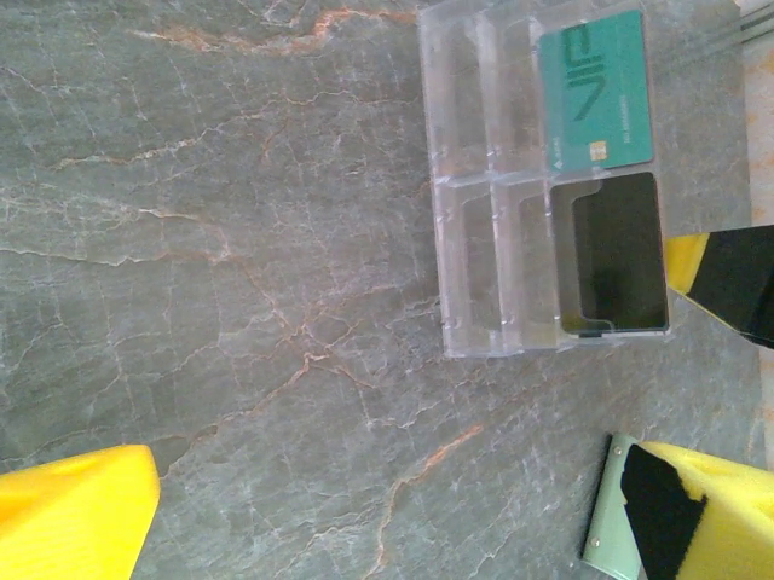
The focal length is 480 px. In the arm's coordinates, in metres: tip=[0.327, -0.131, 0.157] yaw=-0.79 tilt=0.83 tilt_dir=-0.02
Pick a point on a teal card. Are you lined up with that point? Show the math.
Teal card: pixel (596, 91)
Where the gripper would land if lowered straight down: (186, 396)
Error right in the image ≈ 0.215 m
Error up in the image ≈ 0.173 m
Image right, in the arm's axes = (cos(yaw), sin(yaw)) = (cos(-0.79), sin(-0.79)) = (0.704, -0.710)
Image up, in the arm's axes = (-sin(yaw), cos(yaw)) = (0.710, 0.704)
Move = error right * image right + error up * image up = 0.215 * (0.704, -0.710) + 0.173 * (0.710, 0.704) = (0.274, -0.031) m
Goal = tip + move = (0.327, -0.131) + (0.274, -0.031) = (0.601, -0.162) m
Distance to move = sqrt(0.274^2 + (-0.031)^2) = 0.276 m
Lined up (within 0.02 m)? 0.276 >= 0.02, so no
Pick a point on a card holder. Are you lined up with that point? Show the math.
Card holder: pixel (610, 520)
Where the gripper would land if lowered straight down: (186, 396)
Error right in the image ≈ 0.322 m
Error up in the image ≈ -0.124 m
Image right, in the arm's axes = (cos(yaw), sin(yaw)) = (cos(-0.79), sin(-0.79)) = (0.704, -0.710)
Image up, in the arm's axes = (-sin(yaw), cos(yaw)) = (0.710, 0.704)
Move = error right * image right + error up * image up = 0.322 * (0.704, -0.710) + (-0.124) * (0.710, 0.704) = (0.139, -0.316) m
Goal = tip + move = (0.327, -0.131) + (0.139, -0.316) = (0.466, -0.447) m
Distance to move = sqrt(0.139^2 + (-0.316)^2) = 0.345 m
Lined up (within 0.02 m)? 0.345 >= 0.02, so no
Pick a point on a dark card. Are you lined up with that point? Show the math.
Dark card: pixel (618, 253)
Where the gripper would land if lowered straight down: (186, 396)
Error right in the image ≈ 0.215 m
Error up in the image ≈ 0.071 m
Image right, in the arm's axes = (cos(yaw), sin(yaw)) = (cos(-0.79), sin(-0.79)) = (0.704, -0.710)
Image up, in the arm's axes = (-sin(yaw), cos(yaw)) = (0.710, 0.704)
Move = error right * image right + error up * image up = 0.215 * (0.704, -0.710) + 0.071 * (0.710, 0.704) = (0.202, -0.103) m
Goal = tip + move = (0.327, -0.131) + (0.202, -0.103) = (0.529, -0.234) m
Distance to move = sqrt(0.202^2 + (-0.103)^2) = 0.227 m
Lined up (within 0.02 m)? 0.227 >= 0.02, so no
